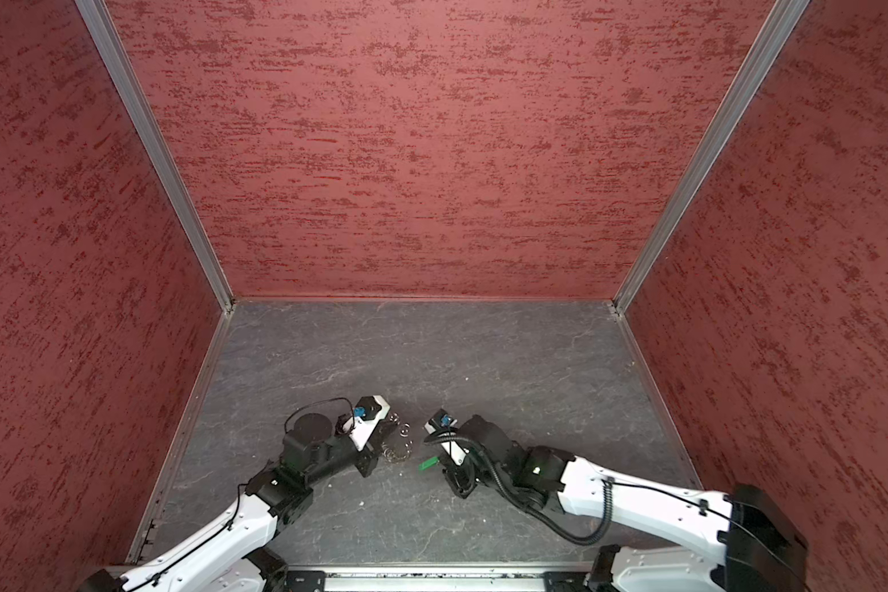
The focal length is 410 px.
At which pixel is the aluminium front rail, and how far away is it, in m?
(527, 591), 0.766 m
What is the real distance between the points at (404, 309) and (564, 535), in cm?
80.1
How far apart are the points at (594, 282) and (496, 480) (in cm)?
85.1
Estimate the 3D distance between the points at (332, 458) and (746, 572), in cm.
53.2
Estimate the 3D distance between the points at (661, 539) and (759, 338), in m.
0.537
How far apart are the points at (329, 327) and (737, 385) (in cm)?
96.5
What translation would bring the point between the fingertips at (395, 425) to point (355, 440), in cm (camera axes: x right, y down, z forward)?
-6.4, 0.9, -8.2
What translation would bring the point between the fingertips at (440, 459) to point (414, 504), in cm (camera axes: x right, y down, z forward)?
-5.1, 10.9, 5.0
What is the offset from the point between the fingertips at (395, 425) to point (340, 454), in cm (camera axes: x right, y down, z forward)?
-8.6, 2.7, -10.3
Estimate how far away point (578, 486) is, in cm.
53.6
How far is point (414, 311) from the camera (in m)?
1.220
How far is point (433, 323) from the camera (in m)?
1.182
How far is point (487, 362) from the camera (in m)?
1.106
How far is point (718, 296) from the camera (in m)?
0.900
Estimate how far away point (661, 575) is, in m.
0.559
